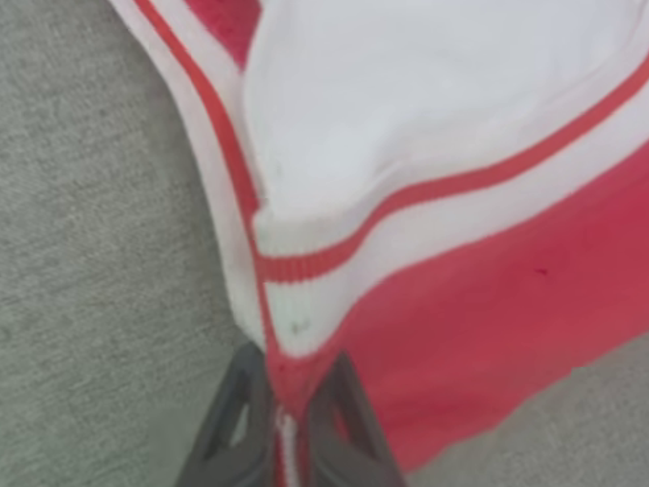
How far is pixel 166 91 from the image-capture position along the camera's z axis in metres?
0.144

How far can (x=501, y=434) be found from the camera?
148 mm

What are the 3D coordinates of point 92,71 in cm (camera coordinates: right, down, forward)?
(-5.0, -3.7, 14.2)

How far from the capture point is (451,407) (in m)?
0.142

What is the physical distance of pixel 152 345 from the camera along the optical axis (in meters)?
0.134

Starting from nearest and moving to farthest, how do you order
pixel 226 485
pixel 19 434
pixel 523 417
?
pixel 226 485 → pixel 19 434 → pixel 523 417

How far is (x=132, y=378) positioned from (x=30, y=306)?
2.5 centimetres

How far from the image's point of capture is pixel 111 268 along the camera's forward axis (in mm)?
135

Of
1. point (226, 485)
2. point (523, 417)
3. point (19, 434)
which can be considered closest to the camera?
point (226, 485)

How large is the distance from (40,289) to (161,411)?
35mm

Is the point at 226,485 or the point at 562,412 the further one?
the point at 562,412

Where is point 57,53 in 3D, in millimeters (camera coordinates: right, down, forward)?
(-57, -41, 142)

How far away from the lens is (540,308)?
0.149 metres

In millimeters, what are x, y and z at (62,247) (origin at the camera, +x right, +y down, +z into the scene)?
(-54, 1, 133)

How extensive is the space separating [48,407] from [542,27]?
12.8 cm

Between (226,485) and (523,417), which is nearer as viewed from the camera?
(226,485)

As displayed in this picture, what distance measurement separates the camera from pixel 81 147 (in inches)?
5.44

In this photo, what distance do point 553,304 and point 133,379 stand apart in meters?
0.096

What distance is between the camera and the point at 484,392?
0.475ft

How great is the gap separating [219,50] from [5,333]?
0.073 metres

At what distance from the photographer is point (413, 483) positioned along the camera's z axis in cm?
14.2
